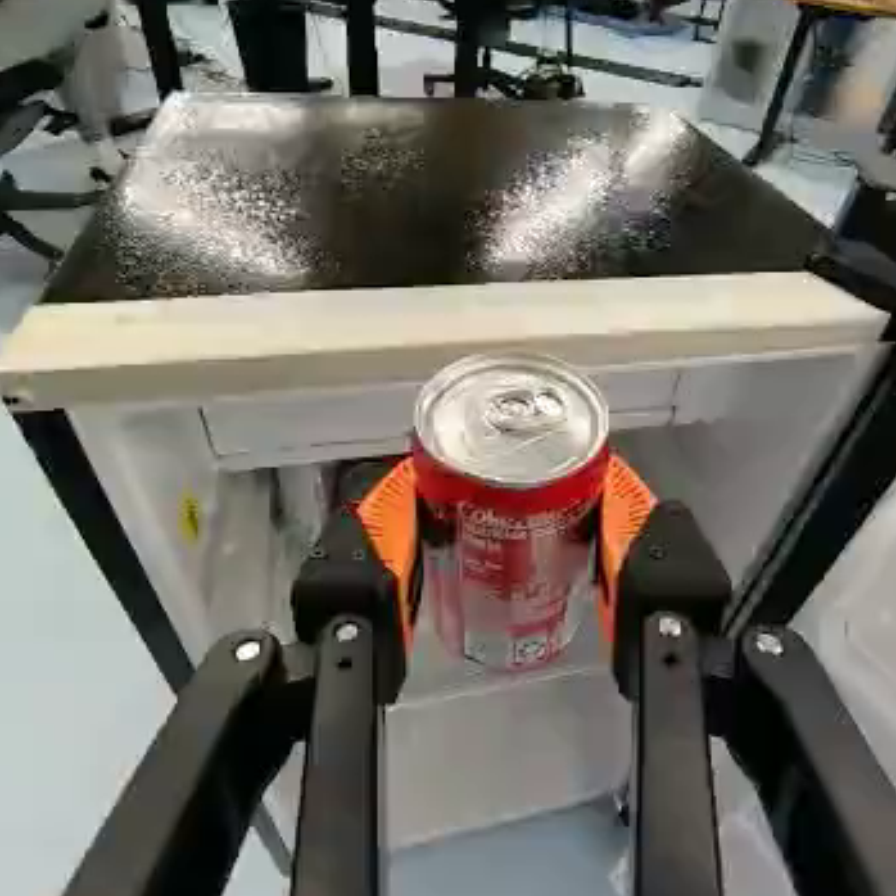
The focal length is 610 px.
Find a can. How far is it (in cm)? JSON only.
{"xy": [512, 560], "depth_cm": 18.1}
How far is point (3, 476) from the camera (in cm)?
116.6
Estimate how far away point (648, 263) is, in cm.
35.8
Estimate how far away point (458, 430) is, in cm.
17.7
